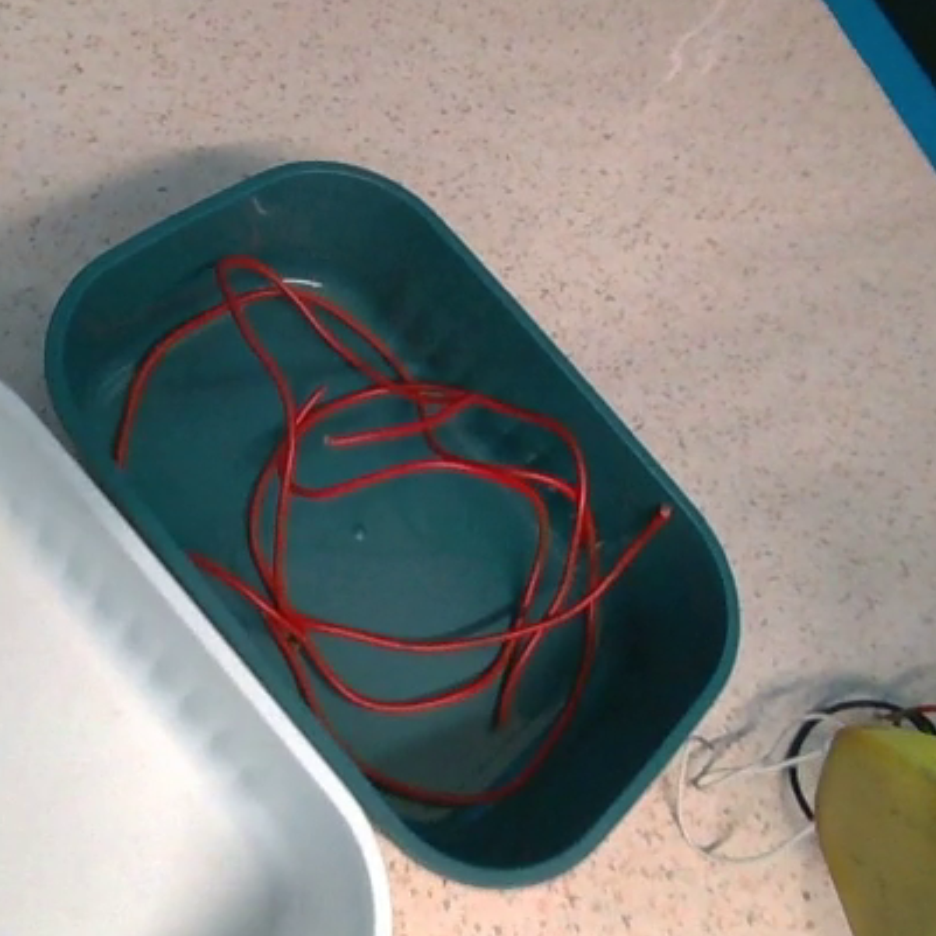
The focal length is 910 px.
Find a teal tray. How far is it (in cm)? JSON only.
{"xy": [703, 582], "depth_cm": 32.9}
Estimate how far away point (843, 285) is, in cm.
50.6
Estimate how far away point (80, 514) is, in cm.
27.5
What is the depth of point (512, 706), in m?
0.347
